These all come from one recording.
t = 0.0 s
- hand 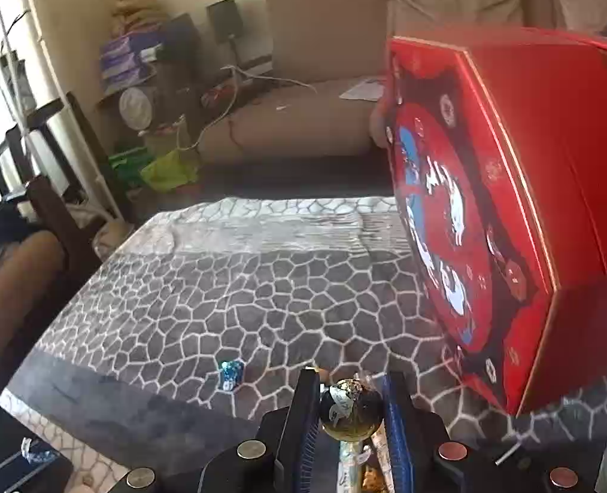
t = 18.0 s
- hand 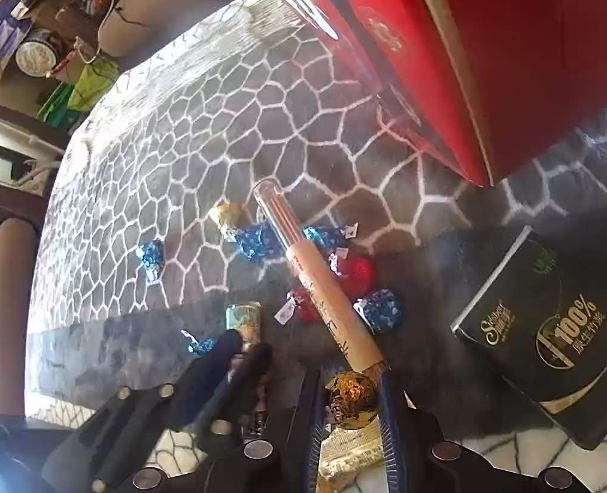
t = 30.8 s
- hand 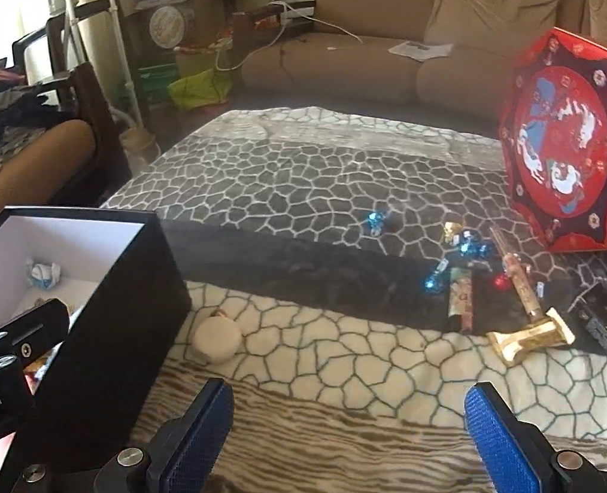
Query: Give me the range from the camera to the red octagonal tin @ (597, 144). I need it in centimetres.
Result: 26.5
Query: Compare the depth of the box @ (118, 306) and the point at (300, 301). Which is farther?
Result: point at (300, 301)
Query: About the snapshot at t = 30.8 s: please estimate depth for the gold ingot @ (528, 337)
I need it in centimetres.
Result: 27.9
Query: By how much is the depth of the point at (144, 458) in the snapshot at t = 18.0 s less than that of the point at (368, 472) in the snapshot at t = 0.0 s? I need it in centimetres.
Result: 7.5
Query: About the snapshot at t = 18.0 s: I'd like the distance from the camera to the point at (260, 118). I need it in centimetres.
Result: 26.8
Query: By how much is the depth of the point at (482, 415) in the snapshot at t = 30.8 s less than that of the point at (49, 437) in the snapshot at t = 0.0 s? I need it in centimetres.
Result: 24.5
